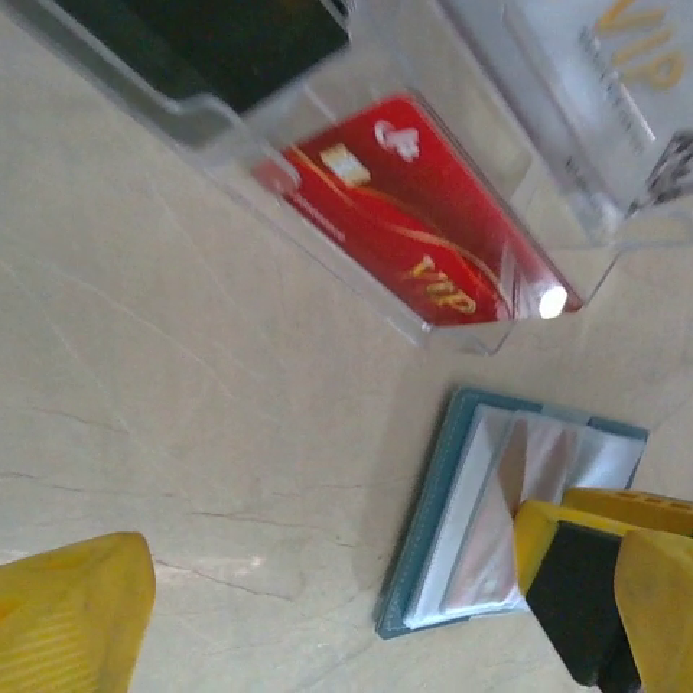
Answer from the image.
**Is the holder at column 481, row 506 inside 73 millimetres of the manipulator's finger tips?**
no

